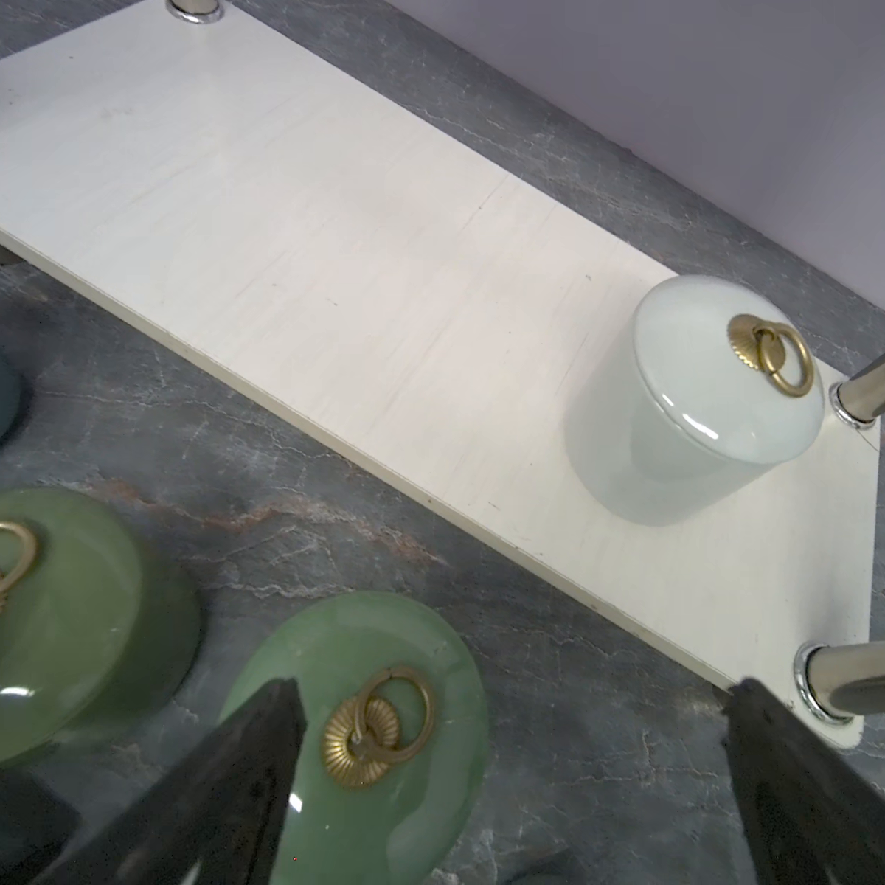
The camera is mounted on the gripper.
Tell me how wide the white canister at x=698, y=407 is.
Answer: 9.7 centimetres, roughly.
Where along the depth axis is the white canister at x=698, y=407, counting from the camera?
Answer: That's 16.0 centimetres.
